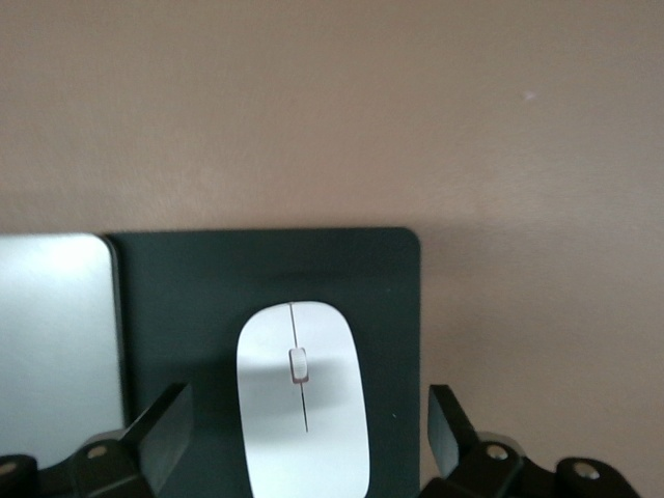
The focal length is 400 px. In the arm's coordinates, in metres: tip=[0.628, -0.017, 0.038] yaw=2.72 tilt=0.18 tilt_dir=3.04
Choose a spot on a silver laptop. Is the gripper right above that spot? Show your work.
Silver laptop: at (60, 379)
Where the gripper would land: (302, 378)
Offset right in the image ≈ -0.110 m
Offset up in the image ≈ 0.006 m
Image right, in the arm's axes = (cos(yaw), sin(yaw)) = (cos(2.72), sin(2.72)) = (-0.912, 0.409)
Image up, in the arm's axes = (-sin(yaw), cos(yaw)) = (-0.409, -0.912)
Move = offset right · image right + offset up · image up = -0.110 · (-0.912, 0.409) + 0.006 · (-0.409, -0.912) = (0.098, -0.050) m
Target = tip + move = (0.628, -0.017) + (0.098, -0.050) = (0.726, -0.067) m
Distance to move = √(0.098² + (-0.050)²) = 0.110 m
Lined up (within 0.02 m)? 0.110 ≥ 0.02, so no
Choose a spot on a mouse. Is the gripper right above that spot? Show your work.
Mouse: at (303, 412)
Where the gripper would land: (302, 378)
Offset right in the image ≈ 0.000 m
Offset up in the image ≈ -0.017 m
Image right, in the arm's axes = (cos(yaw), sin(yaw)) = (cos(2.72), sin(2.72)) = (-0.912, 0.409)
Image up, in the arm's axes = (-sin(yaw), cos(yaw)) = (-0.409, -0.912)
Move = offset right · image right + offset up · image up = 0.000 · (-0.912, 0.409) + (-0.017) · (-0.409, -0.912) = (0.007, 0.016) m
Target = tip + move = (0.628, -0.017) + (0.007, 0.016) = (0.635, -0.001) m
Distance to move = √(0.007² + 0.016²) = 0.017 m
Lined up (within 0.02 m)? 0.017 < 0.02, so yes
